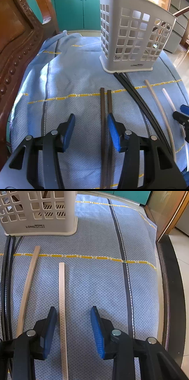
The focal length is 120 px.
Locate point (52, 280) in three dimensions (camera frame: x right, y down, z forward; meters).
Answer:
(-0.050, -0.006, 0.137)

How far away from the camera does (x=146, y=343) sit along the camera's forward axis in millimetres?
72

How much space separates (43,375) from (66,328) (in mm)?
60

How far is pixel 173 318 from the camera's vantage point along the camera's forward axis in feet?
2.154

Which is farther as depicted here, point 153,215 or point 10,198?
point 153,215

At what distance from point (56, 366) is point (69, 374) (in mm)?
16

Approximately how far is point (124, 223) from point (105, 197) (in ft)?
4.307

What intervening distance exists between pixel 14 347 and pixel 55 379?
6.8 cm

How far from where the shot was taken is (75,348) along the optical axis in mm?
109

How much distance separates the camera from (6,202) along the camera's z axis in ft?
0.352

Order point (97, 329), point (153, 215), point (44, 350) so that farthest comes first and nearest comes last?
point (153, 215)
point (97, 329)
point (44, 350)

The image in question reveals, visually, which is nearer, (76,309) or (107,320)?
(107,320)

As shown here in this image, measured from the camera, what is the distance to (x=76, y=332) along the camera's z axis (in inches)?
4.57

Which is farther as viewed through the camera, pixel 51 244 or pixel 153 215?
pixel 153 215

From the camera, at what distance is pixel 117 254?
0.166m

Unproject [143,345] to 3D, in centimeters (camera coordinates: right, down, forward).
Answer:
(3.7, 4.3, 7.4)

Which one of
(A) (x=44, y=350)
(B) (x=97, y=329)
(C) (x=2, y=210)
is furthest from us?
(C) (x=2, y=210)

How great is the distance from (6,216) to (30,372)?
0.657 feet

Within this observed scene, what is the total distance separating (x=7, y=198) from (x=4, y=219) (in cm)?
4.1

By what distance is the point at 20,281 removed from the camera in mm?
128

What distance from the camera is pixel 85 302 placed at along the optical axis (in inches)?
5.17

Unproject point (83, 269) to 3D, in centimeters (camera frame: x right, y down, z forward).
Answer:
(-1.4, -2.0, 14.9)

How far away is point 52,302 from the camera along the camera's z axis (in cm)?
12.5
